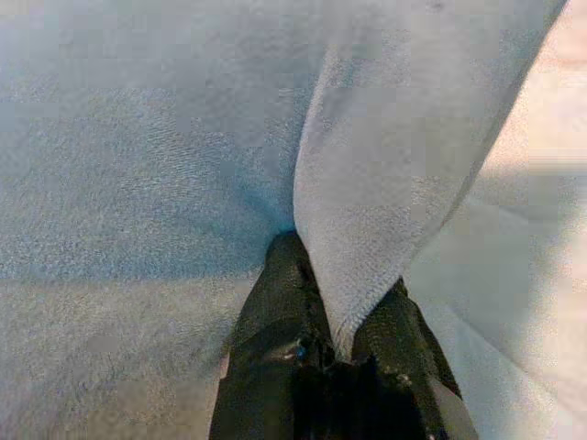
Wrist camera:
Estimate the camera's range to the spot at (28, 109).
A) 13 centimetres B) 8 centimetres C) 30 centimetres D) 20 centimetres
B) 8 centimetres
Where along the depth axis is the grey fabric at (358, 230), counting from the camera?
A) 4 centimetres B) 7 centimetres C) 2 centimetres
B) 7 centimetres
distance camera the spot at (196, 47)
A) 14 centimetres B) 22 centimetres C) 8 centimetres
C) 8 centimetres
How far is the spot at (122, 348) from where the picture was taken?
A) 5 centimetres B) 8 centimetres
B) 8 centimetres
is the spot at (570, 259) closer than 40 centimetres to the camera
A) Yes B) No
A) Yes
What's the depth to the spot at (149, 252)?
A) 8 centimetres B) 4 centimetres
A) 8 centimetres
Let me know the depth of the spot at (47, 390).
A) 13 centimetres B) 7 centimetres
B) 7 centimetres
